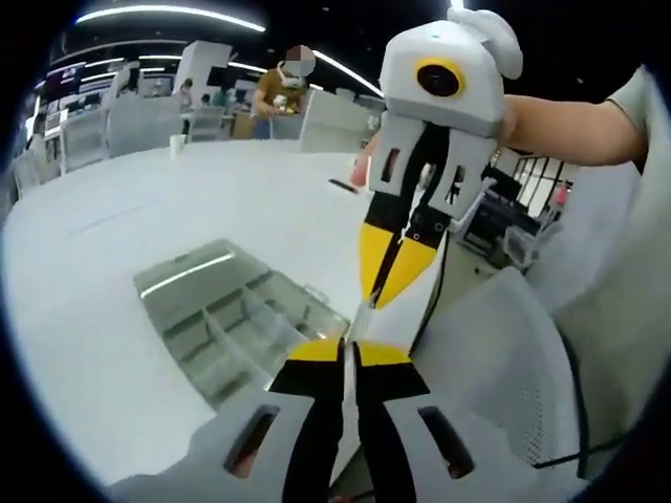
Of the two, the spot at pixel (260, 196) and the spot at pixel (404, 224), the farther is the spot at pixel (260, 196).
Of the two, the spot at pixel (216, 219) and the spot at pixel (469, 275), the farther is the spot at pixel (469, 275).
Of the two, the spot at pixel (222, 122) and the spot at pixel (333, 61), the farther is the spot at pixel (333, 61).
The spot at pixel (194, 283) has a depth from the camera of 9.0 inches.
The vector from the spot at pixel (194, 283) to the spot at pixel (404, 224) has a length of 10.0 inches.
A string stretched from the spot at pixel (260, 196) to the spot at pixel (216, 219) would measure 6.5 inches.
